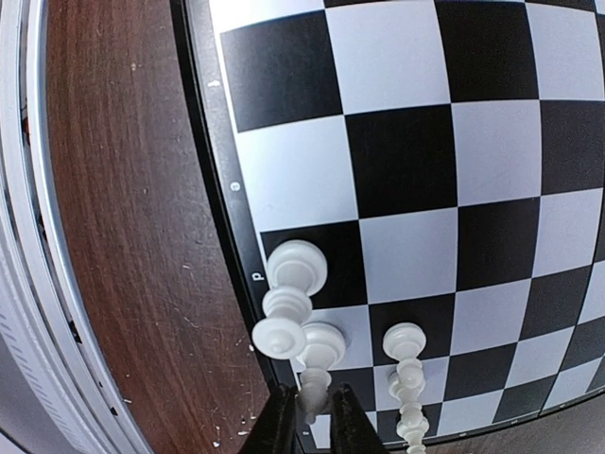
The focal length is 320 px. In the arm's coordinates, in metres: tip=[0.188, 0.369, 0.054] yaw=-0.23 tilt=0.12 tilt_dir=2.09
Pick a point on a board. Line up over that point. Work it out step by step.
Board: at (421, 137)
Where the gripper would land: (312, 396)
Gap right in the image ≈ 0.031 m
Gap up in the image ≈ 0.076 m
Image right, in the arm's axes = (cos(yaw), sin(yaw)) = (cos(-0.23), sin(-0.23)) = (0.974, -0.228)
Image up, in the arm's axes = (-sin(yaw), cos(yaw)) = (0.228, 0.974)
Move = gap right * image right + gap up * image up = 0.031 * (0.974, -0.228) + 0.076 * (0.228, 0.974) = (0.048, 0.067) m
Goal = tip + move = (0.188, 0.369) + (0.048, 0.067) = (0.236, 0.436) m
Length of the move = sqrt(0.048^2 + 0.067^2) = 0.082 m
Lined up before the move (within 0.02 m)? 0.082 >= 0.02, so no
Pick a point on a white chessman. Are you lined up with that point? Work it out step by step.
White chessman: at (297, 265)
Where the gripper would land: (312, 396)
Gap right in the image ≈ -0.004 m
Gap up in the image ≈ 0.040 m
Image right, in the arm's axes = (cos(yaw), sin(yaw)) = (cos(-0.23), sin(-0.23)) = (0.974, -0.228)
Image up, in the arm's axes = (-sin(yaw), cos(yaw)) = (0.228, 0.974)
Move = gap right * image right + gap up * image up = -0.004 * (0.974, -0.228) + 0.040 * (0.228, 0.974) = (0.005, 0.040) m
Goal = tip + move = (0.188, 0.369) + (0.005, 0.040) = (0.193, 0.409) m
Length of the move = sqrt(0.005^2 + 0.040^2) = 0.040 m
Lined up (within 0.02 m)? 0.040 >= 0.02, so no
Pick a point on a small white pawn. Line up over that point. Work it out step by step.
Small white pawn: at (322, 354)
Where the gripper would land: (312, 396)
Gap right in the image ≈ 0.003 m
Gap up in the image ≈ 0.005 m
Image right, in the arm's axes = (cos(yaw), sin(yaw)) = (cos(-0.23), sin(-0.23)) = (0.974, -0.228)
Image up, in the arm's axes = (-sin(yaw), cos(yaw)) = (0.228, 0.974)
Move = gap right * image right + gap up * image up = 0.003 * (0.974, -0.228) + 0.005 * (0.228, 0.974) = (0.004, 0.004) m
Goal = tip + move = (0.188, 0.369) + (0.004, 0.004) = (0.192, 0.373) m
Length of the move = sqrt(0.004^2 + 0.004^2) = 0.006 m
Lined up before the move (within 0.02 m)? 0.006 < 0.02, so yes
